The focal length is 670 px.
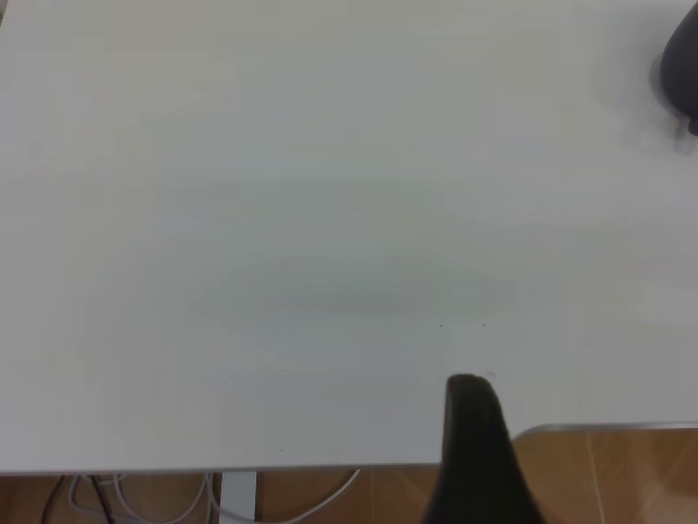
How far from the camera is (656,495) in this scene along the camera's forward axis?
1348 millimetres

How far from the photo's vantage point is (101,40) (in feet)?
2.004

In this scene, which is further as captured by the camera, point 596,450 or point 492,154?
point 596,450

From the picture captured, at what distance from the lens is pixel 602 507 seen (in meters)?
1.338

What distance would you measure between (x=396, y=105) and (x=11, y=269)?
13.25 inches

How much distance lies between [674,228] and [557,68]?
177mm

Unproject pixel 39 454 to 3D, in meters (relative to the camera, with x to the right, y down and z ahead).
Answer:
(-0.214, 0.125, 0.456)

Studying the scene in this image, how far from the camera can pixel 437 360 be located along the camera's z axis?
48.4 centimetres

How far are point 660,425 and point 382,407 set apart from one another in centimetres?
19.2

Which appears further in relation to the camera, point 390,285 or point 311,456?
point 390,285

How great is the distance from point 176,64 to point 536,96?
12.54 inches

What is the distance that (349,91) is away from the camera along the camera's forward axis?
1.928 feet

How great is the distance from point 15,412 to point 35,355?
0.041 meters

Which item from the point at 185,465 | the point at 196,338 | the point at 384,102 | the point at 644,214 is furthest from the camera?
the point at 384,102

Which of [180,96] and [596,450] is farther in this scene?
[596,450]

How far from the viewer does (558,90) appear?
1.928 ft

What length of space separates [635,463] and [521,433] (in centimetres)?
106.0

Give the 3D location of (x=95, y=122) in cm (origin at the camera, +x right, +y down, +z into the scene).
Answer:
(-22.2, -12.5, 57.3)

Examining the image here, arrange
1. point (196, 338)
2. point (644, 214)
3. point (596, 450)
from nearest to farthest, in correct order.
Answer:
point (196, 338) → point (644, 214) → point (596, 450)

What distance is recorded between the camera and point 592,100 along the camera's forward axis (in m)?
0.583

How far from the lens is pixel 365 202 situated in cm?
54.0

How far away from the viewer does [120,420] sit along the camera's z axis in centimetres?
46.6

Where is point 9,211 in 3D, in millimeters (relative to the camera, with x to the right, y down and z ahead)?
(-276, -47, 536)
